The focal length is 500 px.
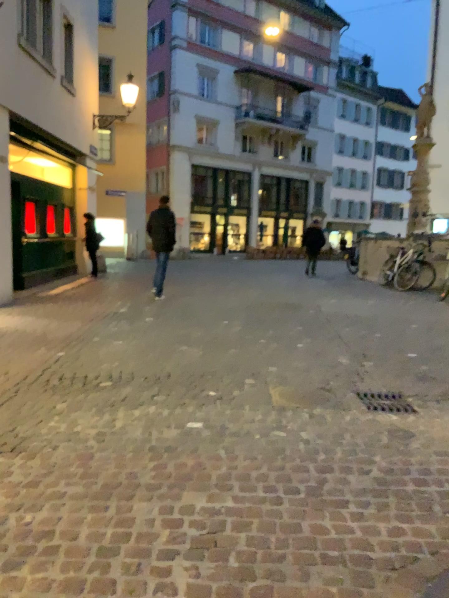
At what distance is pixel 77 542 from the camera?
6.75 ft

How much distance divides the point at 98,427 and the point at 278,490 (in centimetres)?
134

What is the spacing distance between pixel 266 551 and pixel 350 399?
6.63 feet

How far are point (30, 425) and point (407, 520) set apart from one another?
2345 millimetres

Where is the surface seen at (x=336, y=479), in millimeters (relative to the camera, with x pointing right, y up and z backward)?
(585, -964, -2572)

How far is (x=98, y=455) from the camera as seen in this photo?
2820 mm

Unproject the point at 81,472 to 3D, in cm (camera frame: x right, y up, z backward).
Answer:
(-75, -95, -263)

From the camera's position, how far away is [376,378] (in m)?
4.38

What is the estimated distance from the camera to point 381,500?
2.37 meters

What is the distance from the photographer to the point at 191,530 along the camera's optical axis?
213cm

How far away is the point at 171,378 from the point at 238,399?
762mm

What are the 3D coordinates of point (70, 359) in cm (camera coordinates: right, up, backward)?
(-148, -65, -482)

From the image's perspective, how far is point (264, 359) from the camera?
490 cm

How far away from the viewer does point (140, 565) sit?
191 centimetres

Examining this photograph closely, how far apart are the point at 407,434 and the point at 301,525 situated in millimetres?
1293

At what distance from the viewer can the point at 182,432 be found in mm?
3162

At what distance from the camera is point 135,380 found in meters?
4.21
